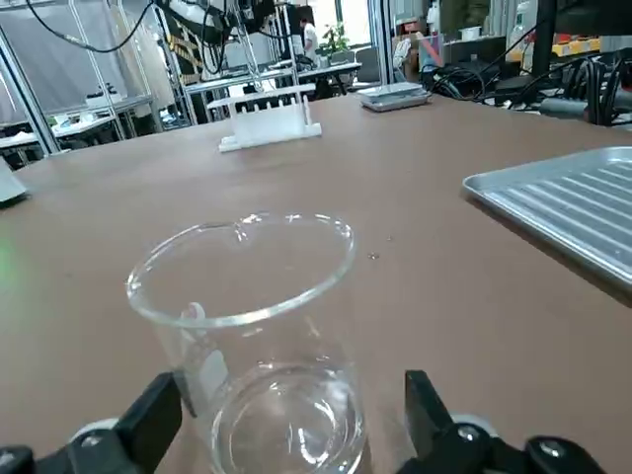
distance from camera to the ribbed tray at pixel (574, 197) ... 13.5 in
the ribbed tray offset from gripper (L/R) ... 9.5 in right
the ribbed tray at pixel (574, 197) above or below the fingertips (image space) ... Above
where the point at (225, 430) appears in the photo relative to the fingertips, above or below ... Below
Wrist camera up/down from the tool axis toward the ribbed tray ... Up
